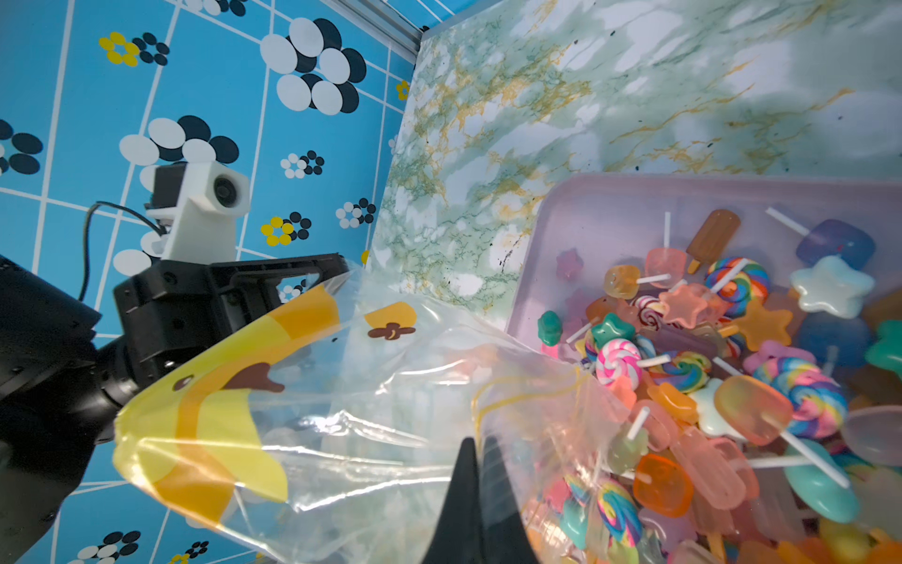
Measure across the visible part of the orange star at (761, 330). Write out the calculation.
Real size ≈ 2.0 cm
Endpoints: (755, 350), (769, 310)
Apparent size = √((769 − 755)² + (350 − 310)²) = 42 px
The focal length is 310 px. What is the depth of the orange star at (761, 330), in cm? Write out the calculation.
Depth = focal length × real size / apparent size = 310 × 2.0 / 42 = 14.8 cm
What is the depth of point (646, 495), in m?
0.141
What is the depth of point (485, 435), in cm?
9.3
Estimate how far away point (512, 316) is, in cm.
26.7
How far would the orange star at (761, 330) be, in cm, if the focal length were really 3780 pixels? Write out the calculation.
Depth = focal length × real size / apparent size = 3780 × 2.0 / 42 = 180.0 cm
